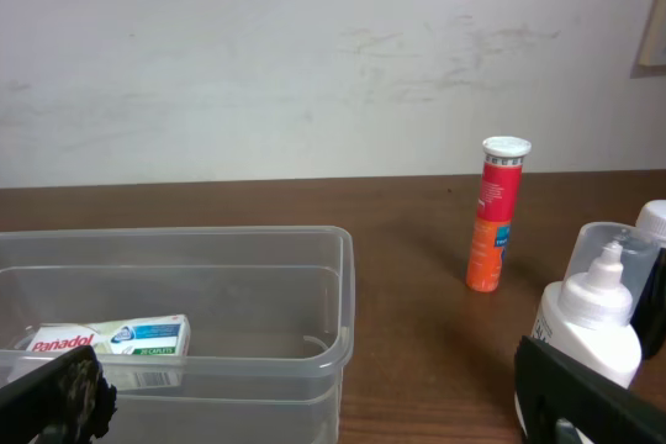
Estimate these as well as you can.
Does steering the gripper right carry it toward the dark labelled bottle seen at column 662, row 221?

Yes

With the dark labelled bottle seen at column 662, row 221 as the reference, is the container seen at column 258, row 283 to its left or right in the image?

Left

